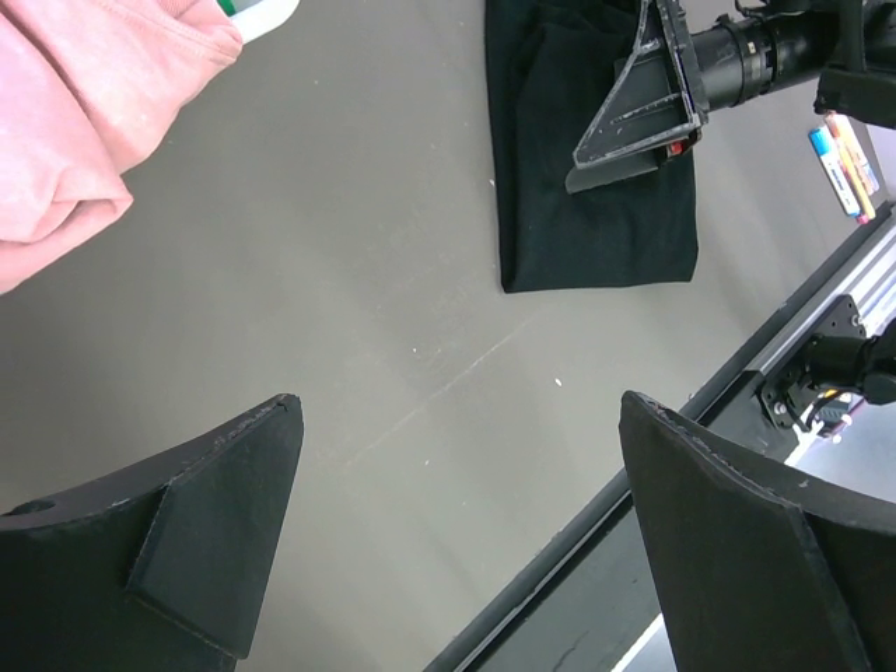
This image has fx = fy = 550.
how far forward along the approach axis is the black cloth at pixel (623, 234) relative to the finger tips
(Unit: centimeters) The black cloth at pixel (623, 234): 31.8 centimeters.
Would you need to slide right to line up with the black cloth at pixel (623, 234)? Yes
